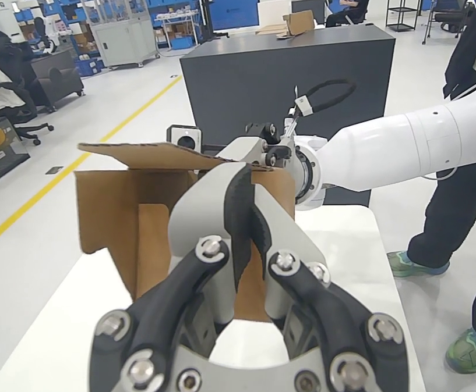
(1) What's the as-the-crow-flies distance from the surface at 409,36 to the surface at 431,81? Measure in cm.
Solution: about 244.3 centimeters
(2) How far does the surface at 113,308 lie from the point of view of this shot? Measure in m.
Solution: about 0.479 meters
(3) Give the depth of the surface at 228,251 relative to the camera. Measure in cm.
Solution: about 8.9 centimeters
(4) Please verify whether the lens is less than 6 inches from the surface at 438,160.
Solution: no
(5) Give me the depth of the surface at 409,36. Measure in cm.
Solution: about 458.2 centimeters
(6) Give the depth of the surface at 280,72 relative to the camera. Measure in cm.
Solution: about 95.3 centimeters
